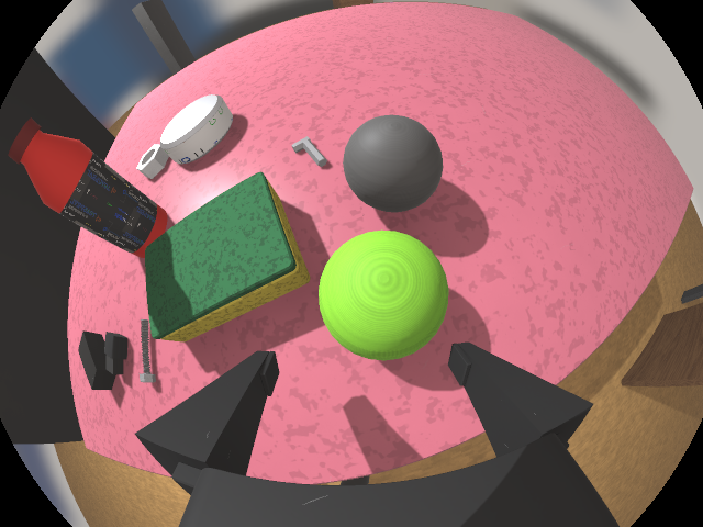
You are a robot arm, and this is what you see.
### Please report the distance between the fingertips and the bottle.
8.2 in

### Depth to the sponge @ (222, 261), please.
4.6 in

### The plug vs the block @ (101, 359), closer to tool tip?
The plug

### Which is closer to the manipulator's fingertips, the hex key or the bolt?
The hex key

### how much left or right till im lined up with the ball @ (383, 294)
0.2 in right

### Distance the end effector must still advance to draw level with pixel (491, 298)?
1.3 in

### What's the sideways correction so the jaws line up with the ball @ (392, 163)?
0.5 in right

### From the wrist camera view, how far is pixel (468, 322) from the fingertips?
2.7 in

